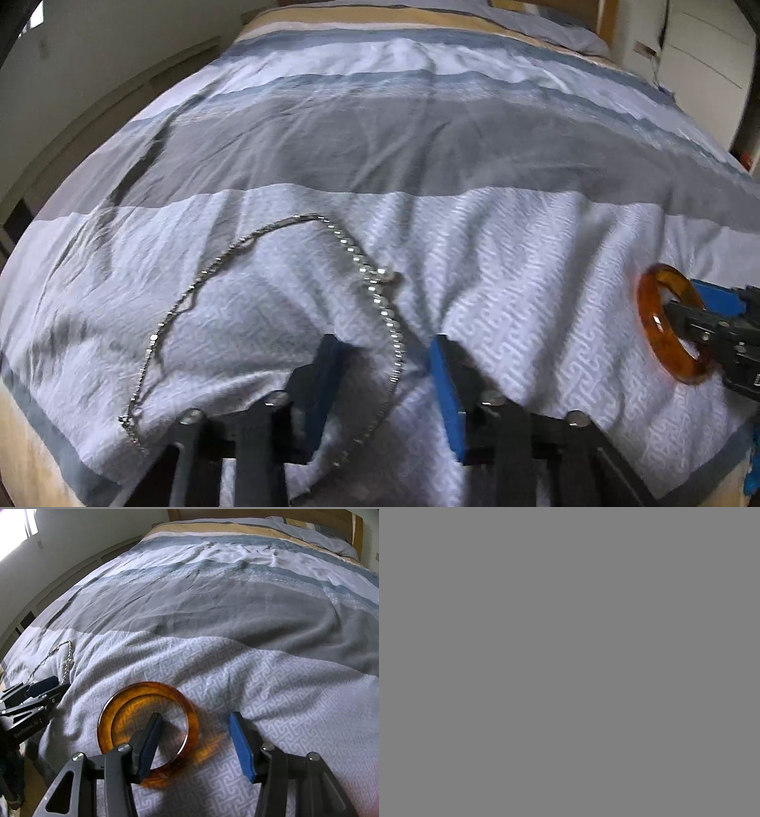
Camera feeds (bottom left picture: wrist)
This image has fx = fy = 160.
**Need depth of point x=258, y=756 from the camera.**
Somewhere near 2.6 inches.

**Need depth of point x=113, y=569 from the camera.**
Somewhere near 19.9 inches.

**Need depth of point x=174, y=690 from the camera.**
Somewhere near 4.5 inches.

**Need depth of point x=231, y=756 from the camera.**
Somewhere near 3.4 inches.

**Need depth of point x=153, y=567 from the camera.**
Somewhere near 14.4 inches.

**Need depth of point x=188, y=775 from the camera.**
Somewhere near 3.2 inches.

